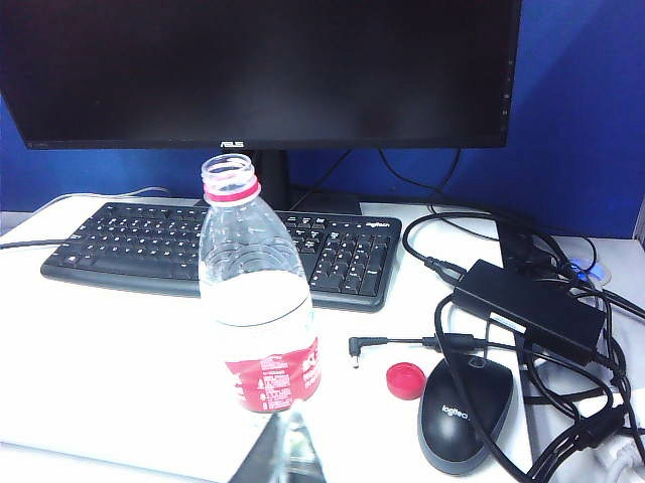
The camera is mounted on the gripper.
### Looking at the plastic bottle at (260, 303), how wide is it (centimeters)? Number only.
6.8

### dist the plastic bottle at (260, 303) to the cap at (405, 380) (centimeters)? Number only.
17.0

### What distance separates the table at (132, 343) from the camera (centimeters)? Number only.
47.7

